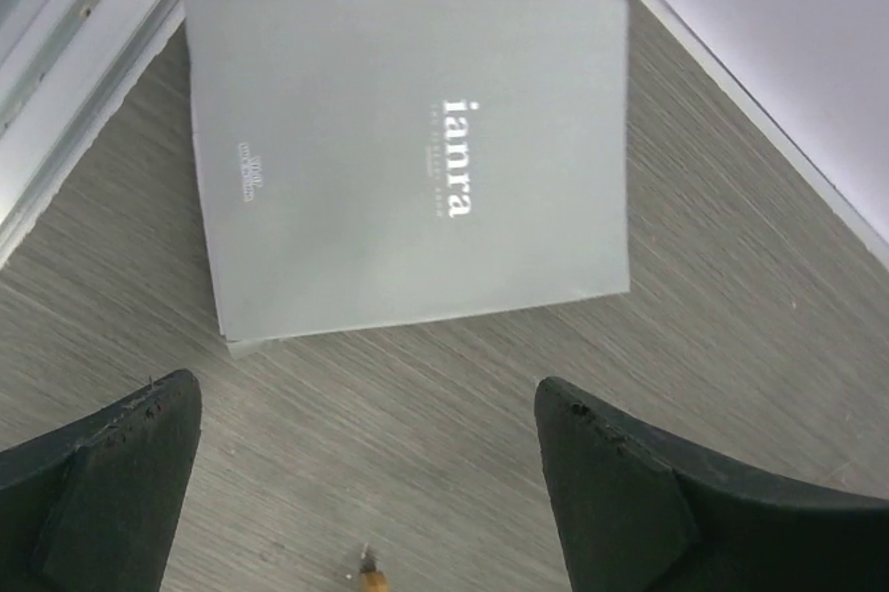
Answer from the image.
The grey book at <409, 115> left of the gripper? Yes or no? no
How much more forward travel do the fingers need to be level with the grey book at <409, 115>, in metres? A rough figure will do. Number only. 0.17
